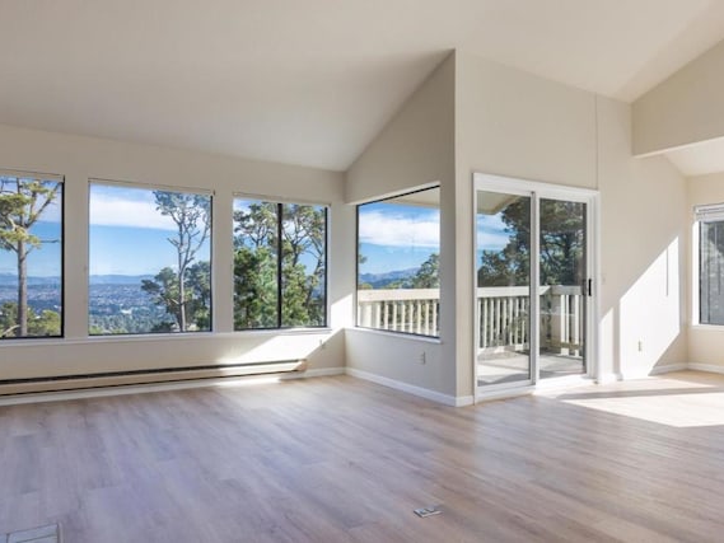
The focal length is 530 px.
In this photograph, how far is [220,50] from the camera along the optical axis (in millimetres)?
4228

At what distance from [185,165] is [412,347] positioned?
308cm

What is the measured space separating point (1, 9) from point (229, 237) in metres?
2.86

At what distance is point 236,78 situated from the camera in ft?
15.1

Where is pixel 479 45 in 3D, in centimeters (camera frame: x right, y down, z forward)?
(104, -202, 469)

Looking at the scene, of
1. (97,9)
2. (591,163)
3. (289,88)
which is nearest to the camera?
(97,9)

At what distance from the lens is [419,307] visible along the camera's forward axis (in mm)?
5550

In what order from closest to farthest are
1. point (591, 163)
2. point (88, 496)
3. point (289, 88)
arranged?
point (88, 496) < point (289, 88) < point (591, 163)

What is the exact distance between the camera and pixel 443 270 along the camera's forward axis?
16.2ft

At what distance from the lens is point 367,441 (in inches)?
147

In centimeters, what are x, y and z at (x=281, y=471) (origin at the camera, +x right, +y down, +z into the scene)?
(-48, 120, 317)

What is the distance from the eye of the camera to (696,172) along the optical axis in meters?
6.57

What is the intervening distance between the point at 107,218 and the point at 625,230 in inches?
223

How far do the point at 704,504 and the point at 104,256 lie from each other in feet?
17.3

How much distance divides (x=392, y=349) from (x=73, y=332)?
3170 millimetres

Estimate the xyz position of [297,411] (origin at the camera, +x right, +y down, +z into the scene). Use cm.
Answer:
(-57, 122, 461)

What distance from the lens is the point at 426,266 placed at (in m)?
5.47

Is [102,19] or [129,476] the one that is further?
[102,19]

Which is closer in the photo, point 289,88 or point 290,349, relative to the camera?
point 289,88

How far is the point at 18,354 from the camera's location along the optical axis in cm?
486

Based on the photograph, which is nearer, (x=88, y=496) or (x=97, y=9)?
(x=88, y=496)

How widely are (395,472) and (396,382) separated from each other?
7.87 feet

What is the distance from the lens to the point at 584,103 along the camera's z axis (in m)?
5.67
